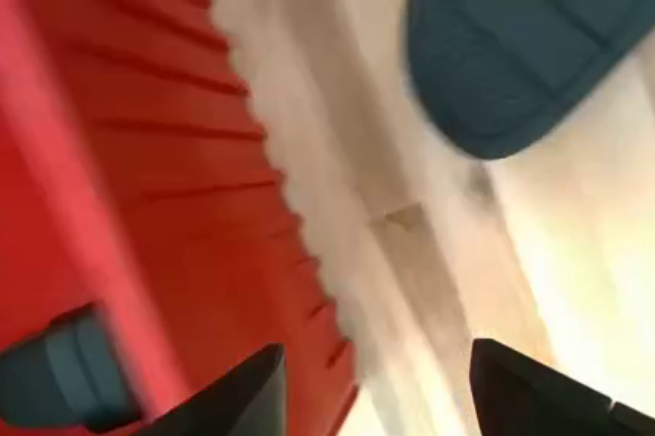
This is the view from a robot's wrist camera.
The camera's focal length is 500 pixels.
tell me up or down in the wrist image to point at the bin at <66, 182>
Answer:
The gripper should go up.
What forward distance along the gripper's pointing direction separates the fingertips from the bin at <66, 182>?
Answer:
Around 5.7cm to go.
is the bin at <66, 182> left of the jaws
Answer yes or no.
Answer:
Yes.
